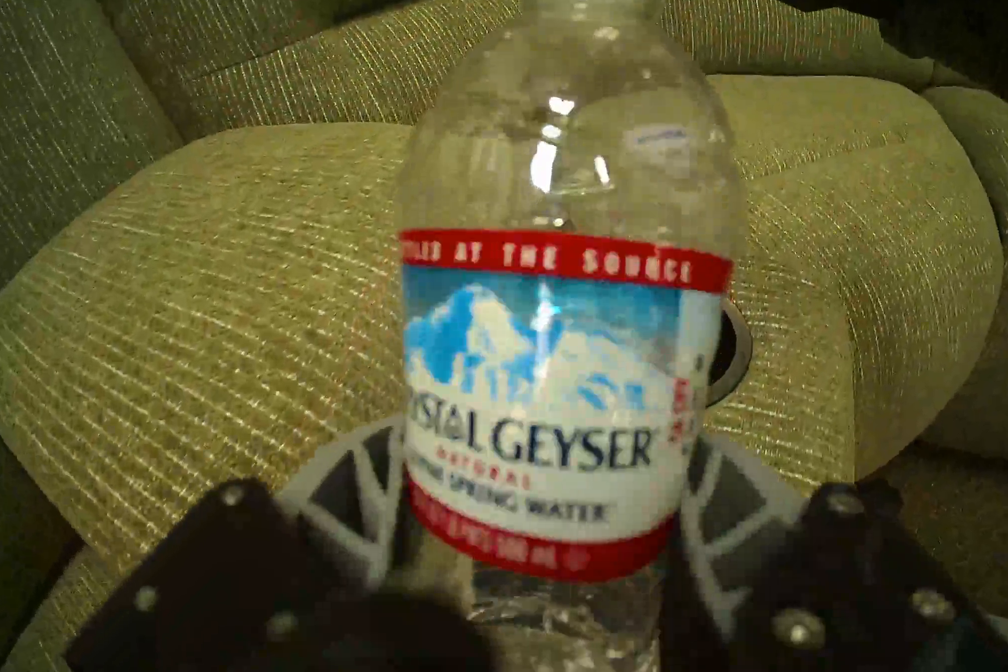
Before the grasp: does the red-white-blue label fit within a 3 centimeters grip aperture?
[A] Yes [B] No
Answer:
B
